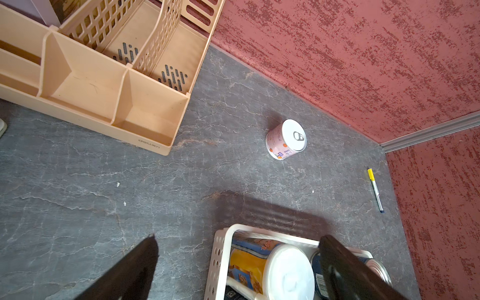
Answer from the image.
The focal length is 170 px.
Prompt: Estimate the left/right move needed to align the gripper with the pink can. Tell me briefly.
Response: 10.5cm to the right or so.

Prompt: Tell me how much farther the gripper must advance to line up with the pink can. Tell me briefly.
Response: 27.5cm.

